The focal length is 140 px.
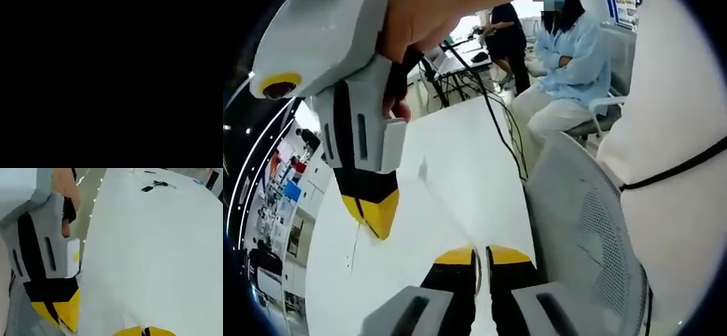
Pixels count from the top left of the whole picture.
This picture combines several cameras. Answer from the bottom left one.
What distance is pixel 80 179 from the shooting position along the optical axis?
10.475 feet

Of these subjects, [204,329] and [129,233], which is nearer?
[204,329]

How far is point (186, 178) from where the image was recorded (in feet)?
4.153

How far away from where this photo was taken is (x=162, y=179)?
1.053m

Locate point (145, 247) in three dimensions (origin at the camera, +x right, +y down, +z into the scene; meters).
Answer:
(0.125, -0.017, 0.500)

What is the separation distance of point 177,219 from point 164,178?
2.344ft

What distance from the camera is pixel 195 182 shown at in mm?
1246

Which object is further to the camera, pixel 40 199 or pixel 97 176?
pixel 97 176

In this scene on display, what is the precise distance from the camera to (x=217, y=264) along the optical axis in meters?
0.464

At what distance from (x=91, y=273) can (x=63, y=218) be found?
1.083 ft

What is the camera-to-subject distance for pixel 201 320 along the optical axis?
31.4 centimetres

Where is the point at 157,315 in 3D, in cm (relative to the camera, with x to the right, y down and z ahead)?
(12.2, 18.0, 33.6)

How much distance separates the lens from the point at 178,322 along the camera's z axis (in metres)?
0.320

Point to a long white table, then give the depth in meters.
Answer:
[182,244], 0.526 meters

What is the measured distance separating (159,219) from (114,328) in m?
0.533

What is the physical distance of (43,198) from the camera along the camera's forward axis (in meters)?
0.078

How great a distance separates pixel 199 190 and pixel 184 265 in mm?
1104

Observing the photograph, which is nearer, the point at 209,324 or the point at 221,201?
the point at 209,324
